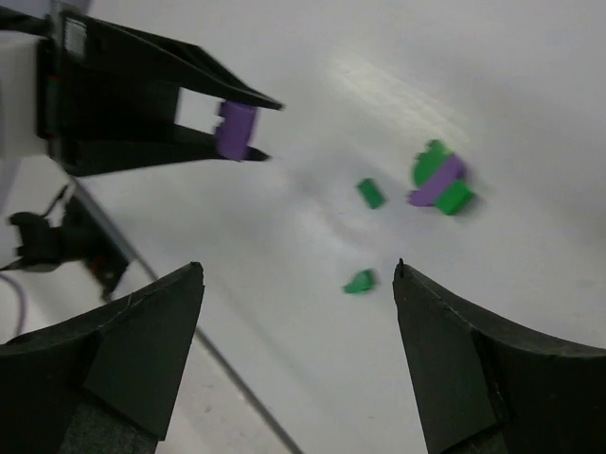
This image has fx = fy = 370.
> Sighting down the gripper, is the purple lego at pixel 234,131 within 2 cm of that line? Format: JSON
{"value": false}
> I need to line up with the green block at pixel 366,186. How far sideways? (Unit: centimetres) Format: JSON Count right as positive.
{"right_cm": 6.5}
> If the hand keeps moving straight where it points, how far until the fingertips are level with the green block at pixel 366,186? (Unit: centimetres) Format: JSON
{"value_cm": 21.3}
